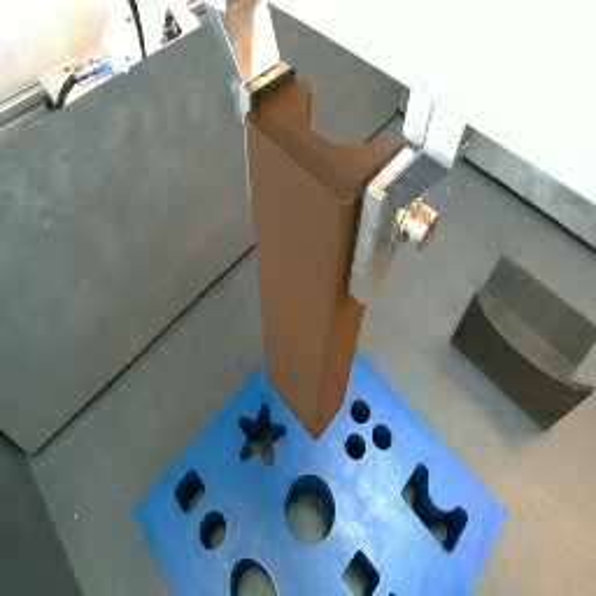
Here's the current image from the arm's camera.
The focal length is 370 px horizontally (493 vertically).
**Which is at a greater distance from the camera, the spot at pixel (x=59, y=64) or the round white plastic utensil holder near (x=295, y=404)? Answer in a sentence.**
This photo doesn't show any round white plastic utensil holder.

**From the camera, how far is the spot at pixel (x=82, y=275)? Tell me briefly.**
Around 382 mm.

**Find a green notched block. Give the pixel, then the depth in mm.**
No green notched block in view, so I can't say.

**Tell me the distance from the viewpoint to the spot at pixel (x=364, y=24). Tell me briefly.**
Close to 80 mm.

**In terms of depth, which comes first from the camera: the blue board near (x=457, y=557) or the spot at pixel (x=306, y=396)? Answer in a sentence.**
It looks like the spot at pixel (x=306, y=396) is nearer.

